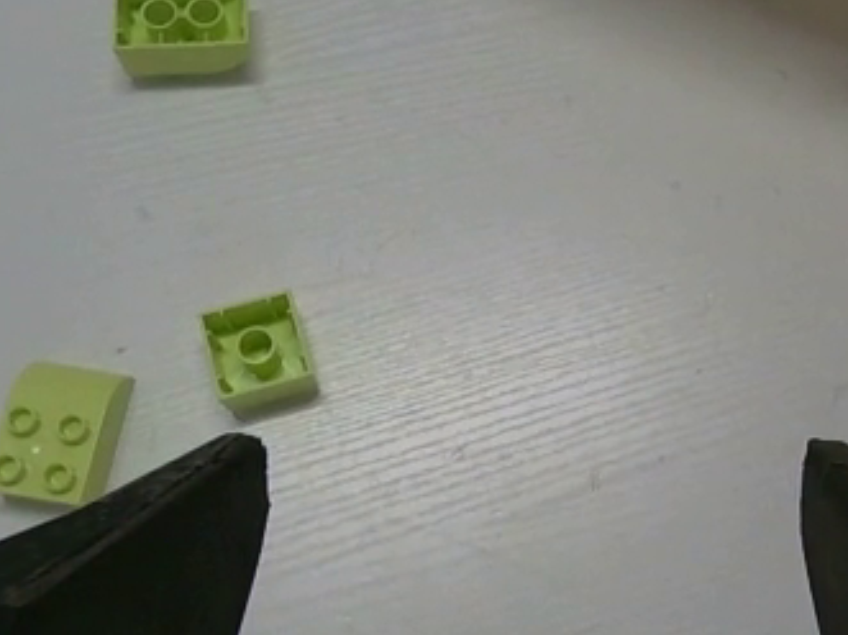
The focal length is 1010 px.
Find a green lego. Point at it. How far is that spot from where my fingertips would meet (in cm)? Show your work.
Where the fingertips would meet: pixel (528, 461), depth ≈ 14.9 cm
Green lego: pixel (62, 413), depth ≈ 32.6 cm
Forward = object depth - fingertip depth = 32.6 - 14.9 = 17.7 cm
Right of the fingertips ≈ -15.8 cm
Down from the fingertips ≈ 0.5 cm
Straight-line distance = sqrt(forward^2 + right^2 + down^2) = sqrt(17.7^2 + (-15.8)^2 + 0.5^2) = 23.7 cm
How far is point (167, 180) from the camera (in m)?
0.371
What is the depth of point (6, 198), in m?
0.361
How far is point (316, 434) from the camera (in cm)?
35.1
